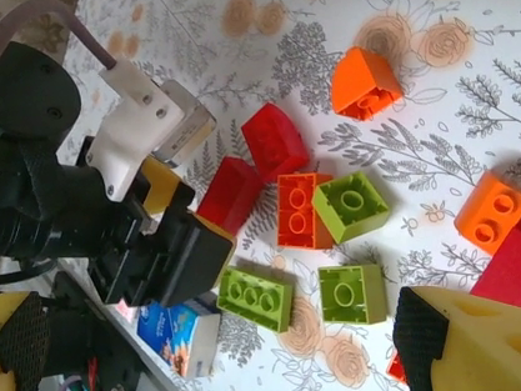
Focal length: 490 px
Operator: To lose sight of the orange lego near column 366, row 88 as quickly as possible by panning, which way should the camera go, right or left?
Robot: left
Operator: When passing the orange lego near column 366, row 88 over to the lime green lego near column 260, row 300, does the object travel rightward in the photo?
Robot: no
